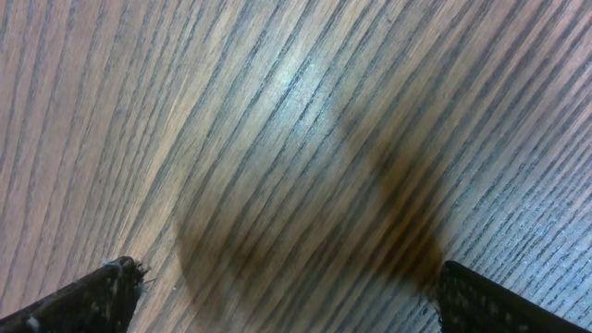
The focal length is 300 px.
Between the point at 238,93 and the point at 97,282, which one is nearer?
the point at 97,282

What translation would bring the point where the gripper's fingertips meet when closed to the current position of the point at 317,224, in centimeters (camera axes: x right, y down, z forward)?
(0.9, -1.4, 1.0)

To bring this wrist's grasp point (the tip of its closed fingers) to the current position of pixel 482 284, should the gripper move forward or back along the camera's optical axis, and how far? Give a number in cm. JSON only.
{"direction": "back", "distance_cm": 2.0}

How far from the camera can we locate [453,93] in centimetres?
8.9

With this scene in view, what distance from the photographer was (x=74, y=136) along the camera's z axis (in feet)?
0.399

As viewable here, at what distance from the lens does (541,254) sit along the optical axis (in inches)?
3.60

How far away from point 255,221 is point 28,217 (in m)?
0.108

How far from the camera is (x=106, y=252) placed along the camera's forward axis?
12.7 cm

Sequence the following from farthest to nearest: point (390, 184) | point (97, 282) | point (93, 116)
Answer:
point (93, 116)
point (390, 184)
point (97, 282)

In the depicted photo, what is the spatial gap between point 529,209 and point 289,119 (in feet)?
0.260

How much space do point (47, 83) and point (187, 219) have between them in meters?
0.080

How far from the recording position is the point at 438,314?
0.333 ft

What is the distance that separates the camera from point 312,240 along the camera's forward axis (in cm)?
10.6

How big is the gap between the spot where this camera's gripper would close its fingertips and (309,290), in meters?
0.020

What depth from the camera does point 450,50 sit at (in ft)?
0.286

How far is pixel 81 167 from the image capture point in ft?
0.404

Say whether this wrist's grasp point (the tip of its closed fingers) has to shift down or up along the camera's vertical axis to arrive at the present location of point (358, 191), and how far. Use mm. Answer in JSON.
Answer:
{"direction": "up", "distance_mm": 26}

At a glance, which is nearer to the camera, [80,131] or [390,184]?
[390,184]

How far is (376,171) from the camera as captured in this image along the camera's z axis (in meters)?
0.098

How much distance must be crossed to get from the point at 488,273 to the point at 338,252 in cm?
4.8

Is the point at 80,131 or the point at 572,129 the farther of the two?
the point at 80,131

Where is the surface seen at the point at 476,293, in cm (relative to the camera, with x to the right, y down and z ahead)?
(4.6, 3.2, 7.5)

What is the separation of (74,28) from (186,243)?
9.3 centimetres

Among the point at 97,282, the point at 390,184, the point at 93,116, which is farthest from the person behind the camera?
the point at 93,116

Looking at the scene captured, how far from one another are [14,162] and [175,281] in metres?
0.089

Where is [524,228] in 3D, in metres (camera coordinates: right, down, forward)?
(0.071, 0.019, 0.091)

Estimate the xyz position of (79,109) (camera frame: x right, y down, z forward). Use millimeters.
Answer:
(-86, -22, 119)
